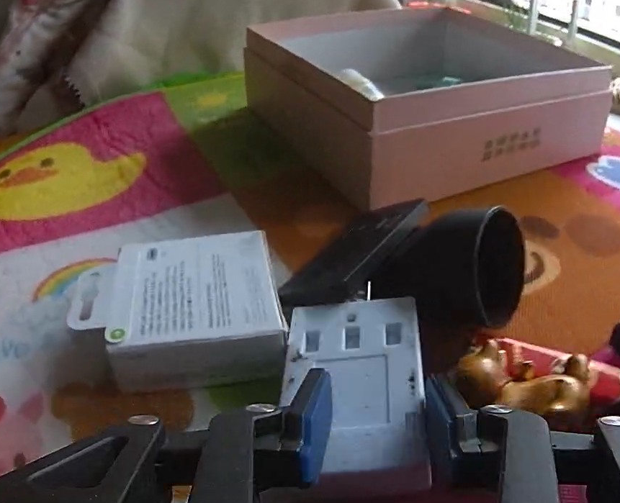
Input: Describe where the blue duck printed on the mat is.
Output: The duck printed on the mat is yellow, not blue, and it is at the left side of the picture.
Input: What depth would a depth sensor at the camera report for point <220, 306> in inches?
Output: 7.9 in
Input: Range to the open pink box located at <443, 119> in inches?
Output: 10.7 in
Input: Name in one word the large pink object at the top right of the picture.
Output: Box
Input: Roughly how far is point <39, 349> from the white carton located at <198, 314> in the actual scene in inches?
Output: 3.2 in
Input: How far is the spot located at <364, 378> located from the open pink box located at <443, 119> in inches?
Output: 6.9 in
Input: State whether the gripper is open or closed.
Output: Open, around a white object
